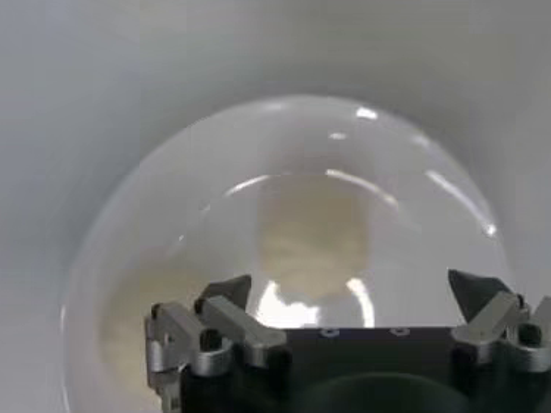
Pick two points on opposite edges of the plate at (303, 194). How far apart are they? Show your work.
True size ≈ 28.3 cm
Edge pixels: (62, 320), (463, 171)
Apparent size = sqrt((463 - 62)^2 + (320 - 171)^2) = 428 px
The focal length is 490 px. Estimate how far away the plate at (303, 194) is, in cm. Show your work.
Depth = focal length * true size / apparent size = 490 * 28.3 / 428 = 32.4 cm
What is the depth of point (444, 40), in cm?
37.7
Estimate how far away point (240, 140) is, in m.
0.318
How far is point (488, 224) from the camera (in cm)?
35.5
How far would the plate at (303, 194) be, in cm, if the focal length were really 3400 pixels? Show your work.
Depth = focal length * true size / apparent size = 3400 * 28.3 / 428 = 224.8 cm
